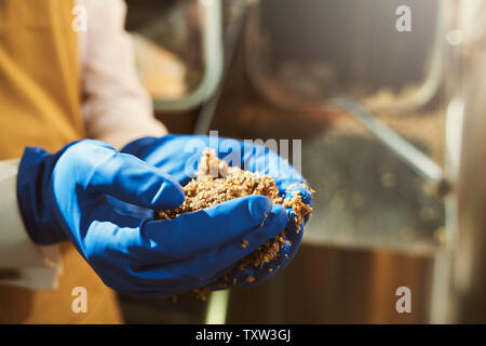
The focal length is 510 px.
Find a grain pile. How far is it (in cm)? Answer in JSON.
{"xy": [230, 188], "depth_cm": 45.0}
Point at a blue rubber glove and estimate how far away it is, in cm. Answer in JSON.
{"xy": [127, 224], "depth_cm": 42.1}
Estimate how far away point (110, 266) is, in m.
0.42
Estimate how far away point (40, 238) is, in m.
0.50
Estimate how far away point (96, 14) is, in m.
0.67
